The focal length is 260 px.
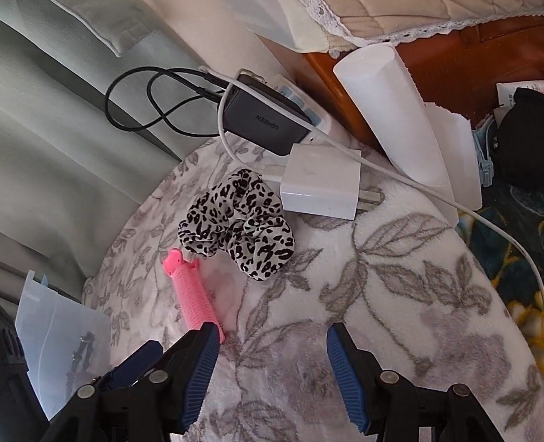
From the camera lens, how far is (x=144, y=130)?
1.078 ft

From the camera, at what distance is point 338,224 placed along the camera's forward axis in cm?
17.2

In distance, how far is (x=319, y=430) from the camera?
104 millimetres

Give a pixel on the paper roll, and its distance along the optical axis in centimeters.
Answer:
(394, 107), 11.7 centimeters

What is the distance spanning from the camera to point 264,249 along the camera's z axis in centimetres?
17.5

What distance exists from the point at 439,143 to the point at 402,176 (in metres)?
0.036

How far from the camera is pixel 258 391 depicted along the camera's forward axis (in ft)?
0.457

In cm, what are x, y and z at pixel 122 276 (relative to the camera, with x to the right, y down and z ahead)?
(-25.5, 8.7, 37.5)

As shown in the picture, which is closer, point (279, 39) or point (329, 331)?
point (329, 331)

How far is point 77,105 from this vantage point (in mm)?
246

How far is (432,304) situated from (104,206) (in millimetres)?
495

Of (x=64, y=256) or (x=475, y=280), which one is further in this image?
(x=64, y=256)

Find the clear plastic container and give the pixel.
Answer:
(56,333)

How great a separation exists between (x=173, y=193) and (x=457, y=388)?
0.407 meters

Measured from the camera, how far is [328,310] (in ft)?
0.471

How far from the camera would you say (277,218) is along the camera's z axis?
0.579 ft

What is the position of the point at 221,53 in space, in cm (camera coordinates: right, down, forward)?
(-7.0, -24.4, 30.5)

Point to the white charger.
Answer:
[321,183]

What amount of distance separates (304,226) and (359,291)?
67 mm
